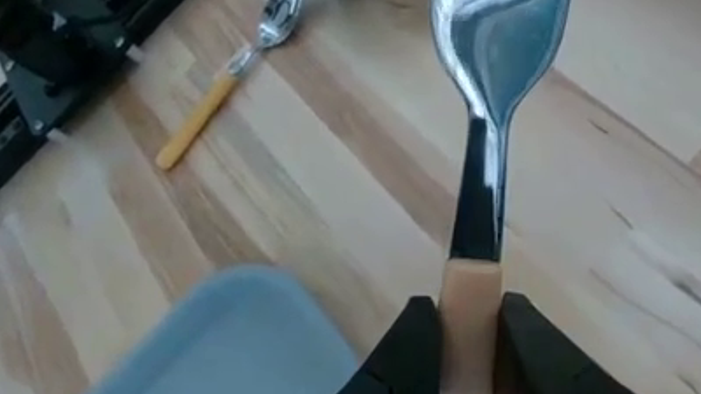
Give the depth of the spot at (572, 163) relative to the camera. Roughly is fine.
333 mm

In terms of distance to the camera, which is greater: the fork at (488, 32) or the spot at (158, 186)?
the spot at (158, 186)

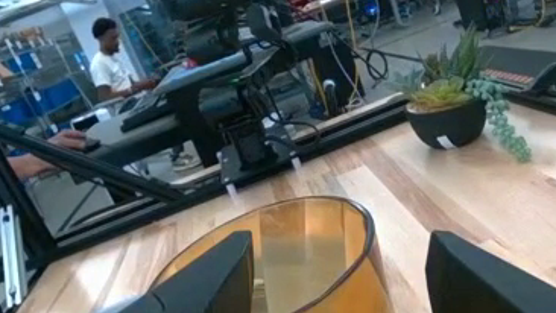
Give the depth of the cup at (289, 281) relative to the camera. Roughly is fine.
197 mm

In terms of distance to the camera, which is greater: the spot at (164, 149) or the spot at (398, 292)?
the spot at (164, 149)

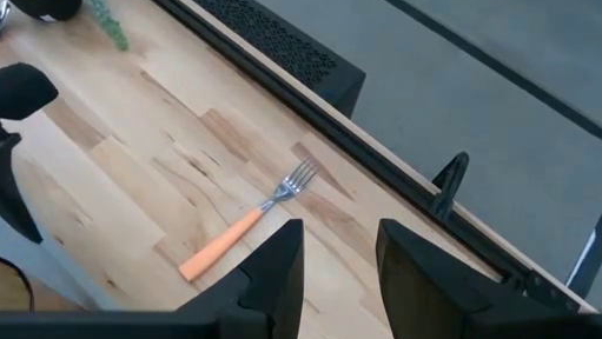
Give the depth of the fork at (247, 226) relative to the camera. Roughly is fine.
439 mm

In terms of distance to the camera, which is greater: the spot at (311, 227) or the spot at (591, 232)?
the spot at (591, 232)

